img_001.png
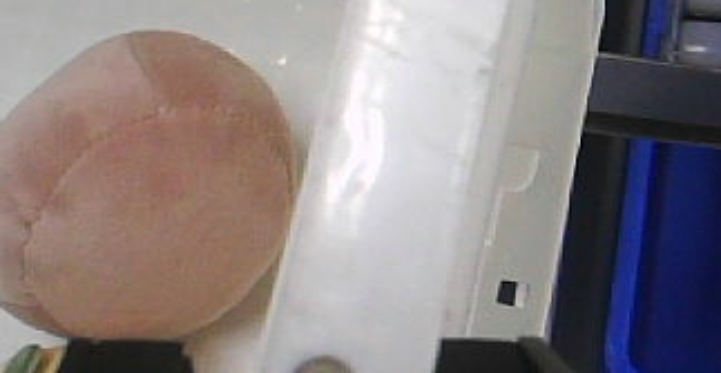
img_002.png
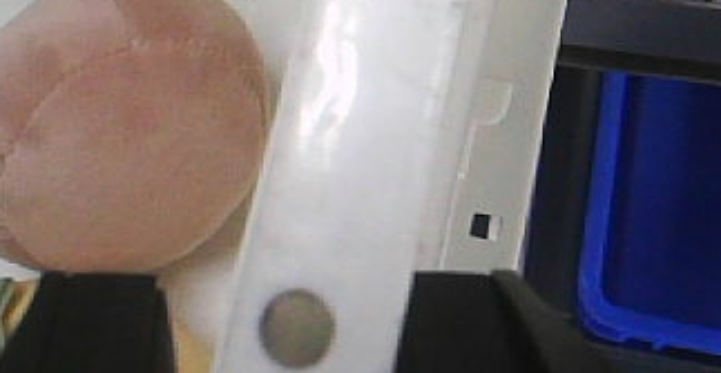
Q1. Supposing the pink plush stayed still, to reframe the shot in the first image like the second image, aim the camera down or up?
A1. down

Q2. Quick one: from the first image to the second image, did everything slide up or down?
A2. up

